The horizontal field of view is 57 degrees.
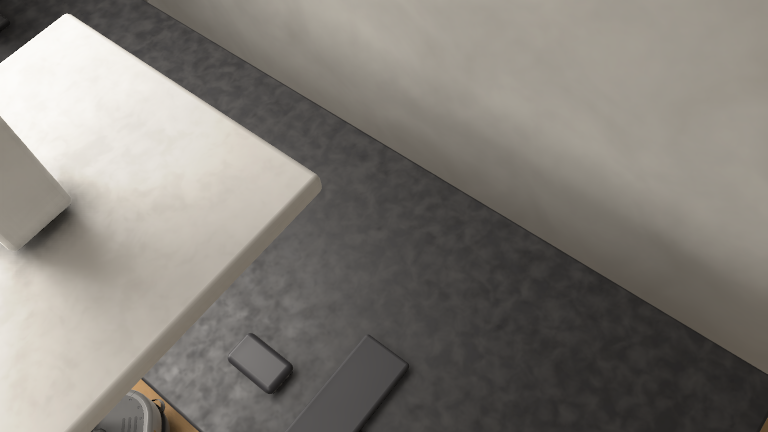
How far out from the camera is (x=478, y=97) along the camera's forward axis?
7.998 ft

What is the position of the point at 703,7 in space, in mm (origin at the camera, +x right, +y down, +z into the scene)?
(719, -469, 1607)

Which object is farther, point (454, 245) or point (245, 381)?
point (454, 245)

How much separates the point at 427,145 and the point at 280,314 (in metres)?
1.181

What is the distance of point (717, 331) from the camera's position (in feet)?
8.296

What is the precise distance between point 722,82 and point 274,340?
1.321 m

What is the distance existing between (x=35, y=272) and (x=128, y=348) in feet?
0.584

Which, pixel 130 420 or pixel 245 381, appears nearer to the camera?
pixel 245 381

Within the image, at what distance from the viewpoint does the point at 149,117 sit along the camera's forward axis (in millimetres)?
1030

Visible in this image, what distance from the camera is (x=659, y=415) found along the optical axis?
1.769m

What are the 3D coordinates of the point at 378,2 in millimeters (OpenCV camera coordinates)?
(-19, -722, 2414)

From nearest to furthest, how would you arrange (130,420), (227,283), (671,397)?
(227,283), (671,397), (130,420)

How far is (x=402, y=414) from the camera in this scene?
5.988 feet

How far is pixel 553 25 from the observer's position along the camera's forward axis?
1955mm

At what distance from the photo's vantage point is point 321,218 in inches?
84.49

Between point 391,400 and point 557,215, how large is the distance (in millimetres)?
1135

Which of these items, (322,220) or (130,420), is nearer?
(322,220)

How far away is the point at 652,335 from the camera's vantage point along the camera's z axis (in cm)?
187.4

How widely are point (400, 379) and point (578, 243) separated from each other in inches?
44.70

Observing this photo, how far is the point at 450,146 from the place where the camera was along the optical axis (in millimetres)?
2807

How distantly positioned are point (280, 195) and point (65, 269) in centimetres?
28.8

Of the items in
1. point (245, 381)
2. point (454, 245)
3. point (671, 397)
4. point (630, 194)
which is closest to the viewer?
point (671, 397)

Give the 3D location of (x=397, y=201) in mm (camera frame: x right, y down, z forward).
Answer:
(41, -44, 2153)
